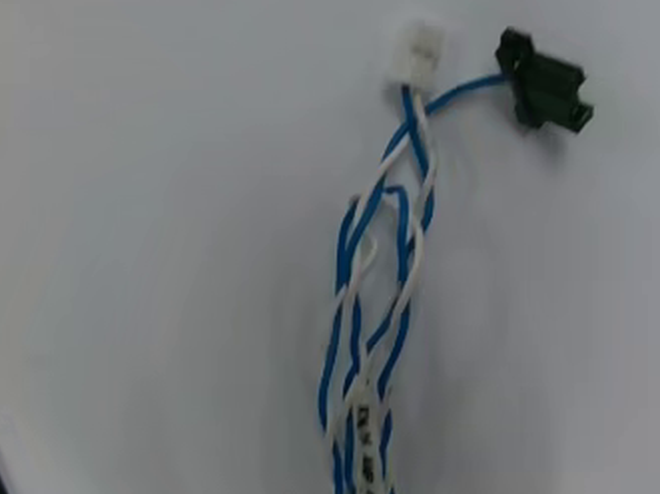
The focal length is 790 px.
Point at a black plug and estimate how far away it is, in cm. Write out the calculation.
Position in the image: (539, 90)
Opposite edges: (498, 63), (590, 120)
Span in the image = sqrt((590 - 498)**2 + (120 - 63)**2) = 108 px
True span ~ 1.3 cm
Distance = focal length * true span / span in the image = 790 * 1.3 / 108 = 9.5 cm
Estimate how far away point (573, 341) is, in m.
0.113
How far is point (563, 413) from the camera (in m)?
0.116
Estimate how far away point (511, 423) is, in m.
0.117
